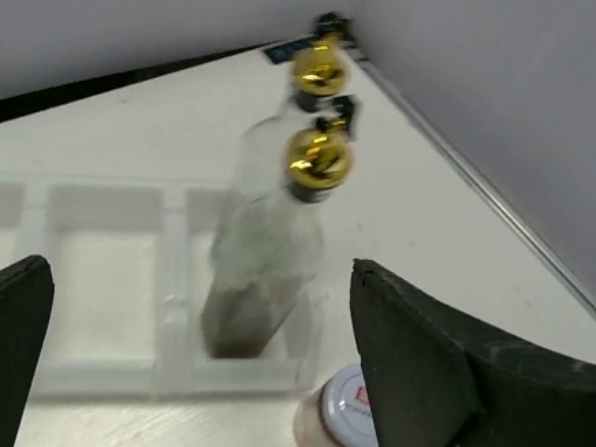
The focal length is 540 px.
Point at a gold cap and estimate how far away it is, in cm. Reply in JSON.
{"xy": [317, 67], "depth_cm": 31.8}
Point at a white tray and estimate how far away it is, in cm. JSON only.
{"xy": [123, 241], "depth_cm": 53.8}
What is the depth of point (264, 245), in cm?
33.6
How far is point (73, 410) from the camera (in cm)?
44.8
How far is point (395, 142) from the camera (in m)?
0.671
